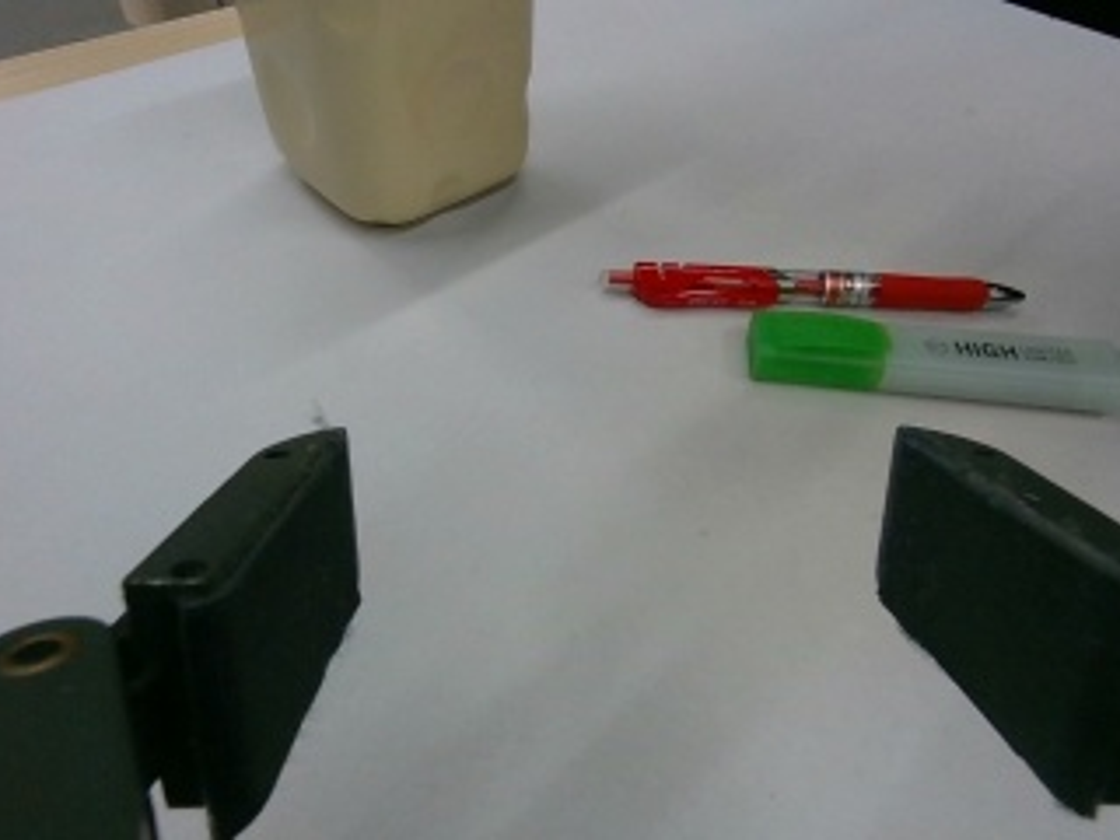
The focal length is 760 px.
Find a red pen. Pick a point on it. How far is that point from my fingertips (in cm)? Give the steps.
Where the fingertips would meet: at (624, 470), depth ~ 11.4 cm
Red pen: at (810, 285), depth ~ 26.4 cm
Ahead = object depth - fingertip depth = 26.4 - 11.4 = 15.0 cm
Right of the fingertips ~ 7.7 cm
Down from the fingertips ~ -5.5 cm
Distance = sqrt(ahead**2 + right**2 + down**2) = sqrt(15.0**2 + 7.7**2 + (-5.5)**2) = 17.7 cm
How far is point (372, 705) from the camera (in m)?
0.169
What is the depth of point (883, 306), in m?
0.267
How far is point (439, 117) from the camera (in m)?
0.259
